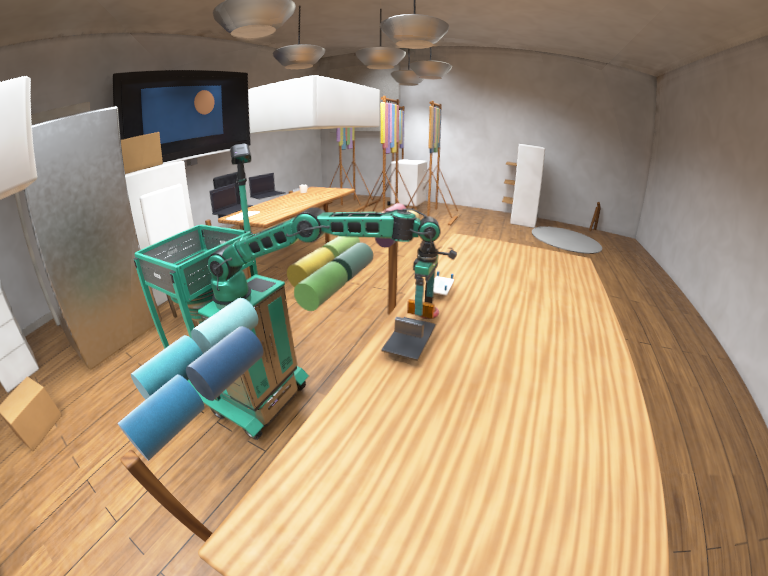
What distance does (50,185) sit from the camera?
4.200 ft

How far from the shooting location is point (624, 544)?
0.421 metres

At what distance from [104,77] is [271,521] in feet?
15.616

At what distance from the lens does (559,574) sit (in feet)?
1.337

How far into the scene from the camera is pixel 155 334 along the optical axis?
2323 millimetres

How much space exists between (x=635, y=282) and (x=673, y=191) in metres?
1.935

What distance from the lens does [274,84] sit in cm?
103.5

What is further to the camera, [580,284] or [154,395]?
[580,284]

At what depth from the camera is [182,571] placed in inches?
31.52

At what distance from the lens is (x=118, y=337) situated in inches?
80.82

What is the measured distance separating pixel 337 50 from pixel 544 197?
5177 mm

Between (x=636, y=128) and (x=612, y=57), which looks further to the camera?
(x=636, y=128)

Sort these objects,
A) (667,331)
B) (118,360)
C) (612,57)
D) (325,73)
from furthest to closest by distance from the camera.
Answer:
1. (325,73)
2. (612,57)
3. (667,331)
4. (118,360)

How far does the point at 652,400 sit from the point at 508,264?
150.7cm

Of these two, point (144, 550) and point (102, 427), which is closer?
point (144, 550)

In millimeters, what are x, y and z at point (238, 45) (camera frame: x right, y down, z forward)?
(-2464, -4107, 3979)

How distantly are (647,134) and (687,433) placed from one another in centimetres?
555.4

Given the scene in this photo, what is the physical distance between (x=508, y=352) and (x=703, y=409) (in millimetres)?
2069

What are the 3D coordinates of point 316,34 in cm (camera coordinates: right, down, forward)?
(-115.1, -432.2, 422.4)

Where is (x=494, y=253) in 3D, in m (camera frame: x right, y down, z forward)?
(0.700, -0.218, 1.952)

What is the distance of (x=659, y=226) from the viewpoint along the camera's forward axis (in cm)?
395.4

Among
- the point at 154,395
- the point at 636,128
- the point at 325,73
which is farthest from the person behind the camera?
the point at 325,73

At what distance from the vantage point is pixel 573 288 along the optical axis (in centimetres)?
153.6
